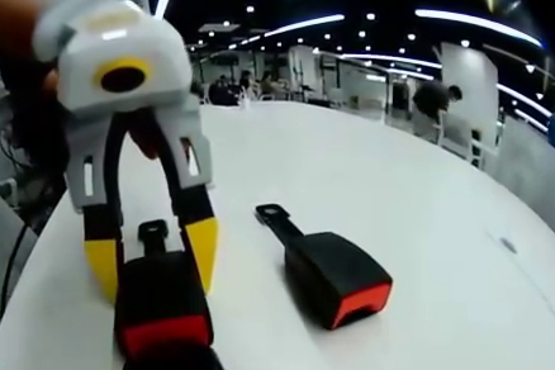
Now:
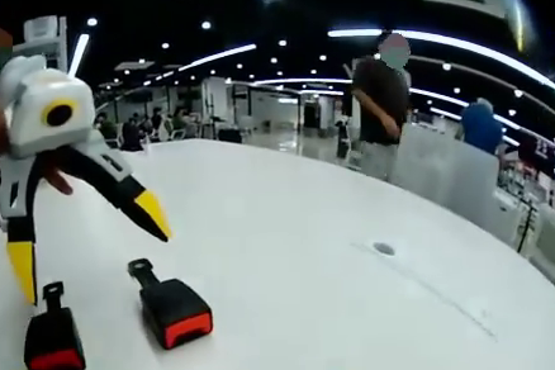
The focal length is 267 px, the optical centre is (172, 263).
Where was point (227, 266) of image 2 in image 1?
[375, 229]
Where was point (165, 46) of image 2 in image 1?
[250, 9]
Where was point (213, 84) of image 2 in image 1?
[301, 52]
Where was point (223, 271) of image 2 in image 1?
[372, 234]
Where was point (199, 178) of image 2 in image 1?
[310, 134]
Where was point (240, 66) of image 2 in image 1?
[327, 37]
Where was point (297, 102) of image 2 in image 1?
[385, 80]
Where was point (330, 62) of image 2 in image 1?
[418, 43]
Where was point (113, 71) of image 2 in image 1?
[197, 33]
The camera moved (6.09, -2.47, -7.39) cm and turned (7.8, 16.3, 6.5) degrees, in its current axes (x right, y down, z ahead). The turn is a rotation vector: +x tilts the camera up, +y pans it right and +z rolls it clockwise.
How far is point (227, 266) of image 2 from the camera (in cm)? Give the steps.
In image 1: (375, 229)
Lens distortion: too large to triangulate
Estimated depth ≈ 33.0 cm
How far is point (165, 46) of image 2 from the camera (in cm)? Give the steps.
In image 1: (250, 9)
Lens distortion: too large to triangulate
Estimated depth ≈ 413.7 cm
